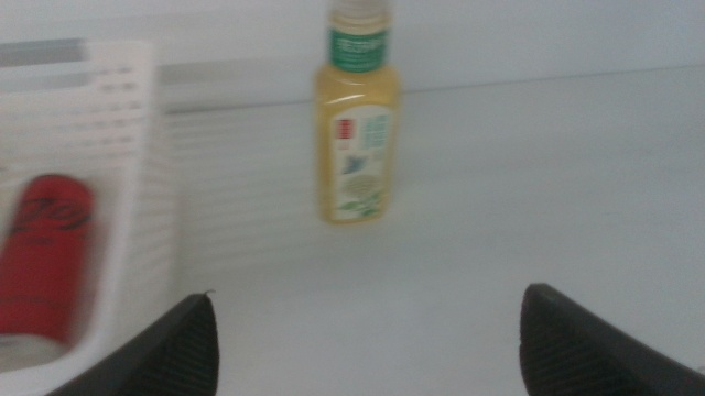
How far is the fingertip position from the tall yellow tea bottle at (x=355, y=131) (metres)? Approximately 0.254 metres.
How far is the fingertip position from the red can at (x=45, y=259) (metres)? Approximately 0.281 metres.
